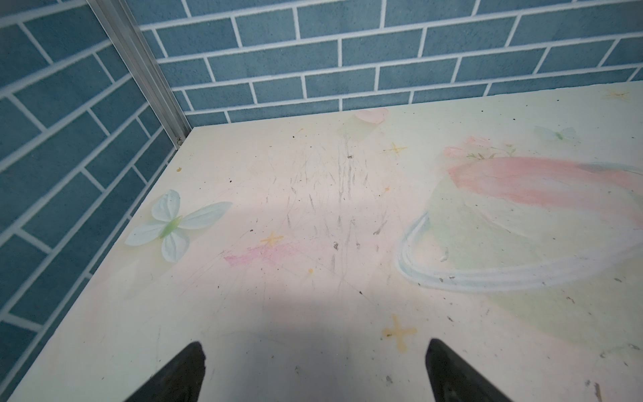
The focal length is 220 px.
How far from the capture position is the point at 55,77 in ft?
0.901

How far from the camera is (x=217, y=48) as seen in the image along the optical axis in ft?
1.170

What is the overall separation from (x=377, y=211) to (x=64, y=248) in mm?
372

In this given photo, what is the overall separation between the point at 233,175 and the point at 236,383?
230 millimetres

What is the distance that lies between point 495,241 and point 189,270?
11.30 inches

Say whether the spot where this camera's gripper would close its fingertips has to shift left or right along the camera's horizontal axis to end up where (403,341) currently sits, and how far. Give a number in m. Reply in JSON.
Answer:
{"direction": "right", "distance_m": 0.065}

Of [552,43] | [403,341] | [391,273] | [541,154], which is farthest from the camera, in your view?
[552,43]

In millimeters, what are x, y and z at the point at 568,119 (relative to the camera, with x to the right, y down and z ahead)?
(337, -125, 298)

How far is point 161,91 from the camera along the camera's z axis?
1.319 feet

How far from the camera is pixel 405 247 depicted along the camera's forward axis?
0.208 metres

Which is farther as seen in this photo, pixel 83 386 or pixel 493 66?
pixel 493 66

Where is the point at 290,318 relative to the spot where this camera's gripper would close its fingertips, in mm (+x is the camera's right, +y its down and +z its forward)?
(-17, 23, 87)

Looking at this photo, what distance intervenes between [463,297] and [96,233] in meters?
0.435

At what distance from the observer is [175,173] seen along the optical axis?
0.332m

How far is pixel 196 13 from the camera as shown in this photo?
1.074ft

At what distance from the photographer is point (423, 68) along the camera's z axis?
365mm

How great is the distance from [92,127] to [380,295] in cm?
41.9

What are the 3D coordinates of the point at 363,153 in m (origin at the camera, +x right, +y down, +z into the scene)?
(0.068, -0.082, 0.304)

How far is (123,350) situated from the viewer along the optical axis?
18.3 cm

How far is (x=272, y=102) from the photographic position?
415 millimetres

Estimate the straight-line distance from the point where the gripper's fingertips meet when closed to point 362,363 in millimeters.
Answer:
83

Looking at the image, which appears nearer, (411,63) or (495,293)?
(495,293)

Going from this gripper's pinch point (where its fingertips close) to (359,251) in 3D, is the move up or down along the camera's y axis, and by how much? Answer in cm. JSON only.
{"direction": "up", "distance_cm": 2.3}

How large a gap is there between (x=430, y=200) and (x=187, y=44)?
41.8cm

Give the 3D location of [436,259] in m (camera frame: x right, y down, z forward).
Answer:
(0.108, 0.033, 0.197)

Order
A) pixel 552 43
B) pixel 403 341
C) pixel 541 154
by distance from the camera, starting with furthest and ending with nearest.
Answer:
pixel 552 43
pixel 541 154
pixel 403 341
